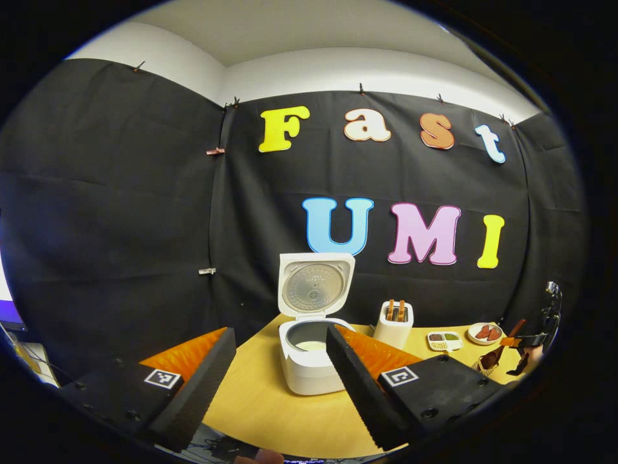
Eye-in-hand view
<question>Which is farther away in this picture, pixel (404,361) or pixel (290,246)? Answer in a sentence.</question>
<answer>That would be pixel (290,246).</answer>
<question>Which is farther away in this picture, pixel (192,269) or pixel (127,185)? Answer in a sentence.</question>
<answer>That would be pixel (192,269).</answer>
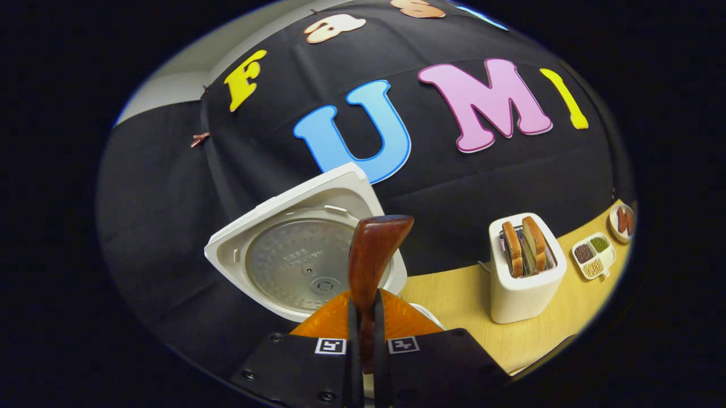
<question>Which is farther away in this picture, pixel (502,266) or pixel (248,177)? Answer in a sentence.</question>
<answer>That would be pixel (248,177).</answer>
<question>Which is farther away in this picture, pixel (330,327) or pixel (439,255)? Answer in a sentence.</question>
<answer>That would be pixel (439,255).</answer>
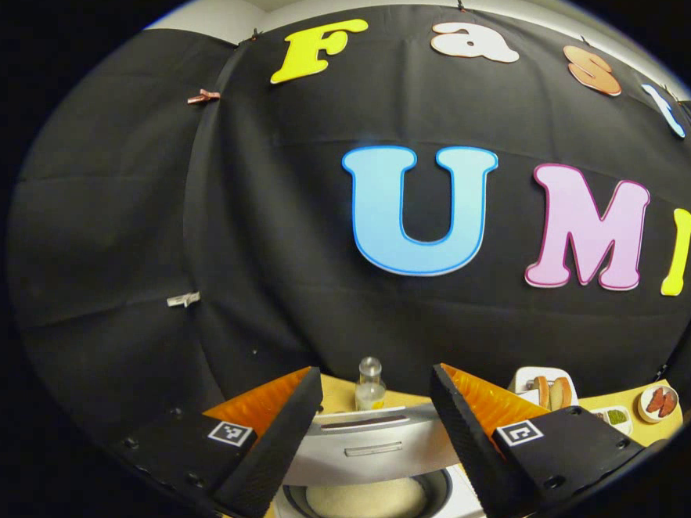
<question>Which is farther away in this picture, pixel (382,185) or pixel (202,230)? Answer in a sentence.</question>
<answer>That would be pixel (202,230).</answer>
<question>Which is farther away in this picture, pixel (519,328) or pixel (350,225)? Answer in a sentence.</question>
<answer>That would be pixel (350,225).</answer>
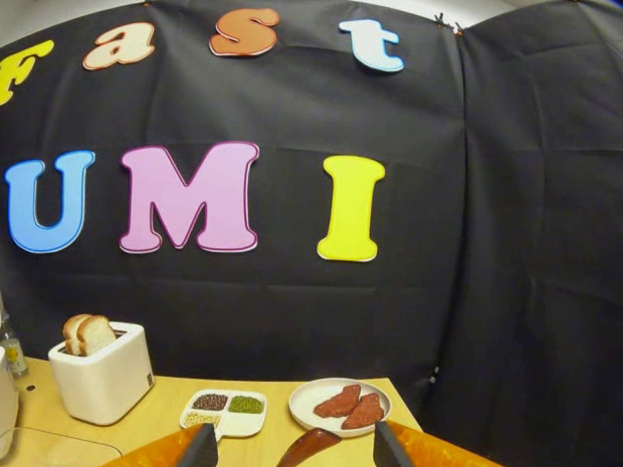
<question>Which is farther away in this picture, pixel (450,459) or pixel (235,241)? Answer in a sentence.</question>
<answer>That would be pixel (235,241).</answer>
<question>Which is farther away in this picture, pixel (196,447) or pixel (482,383)? Answer in a sentence.</question>
<answer>That would be pixel (482,383).</answer>
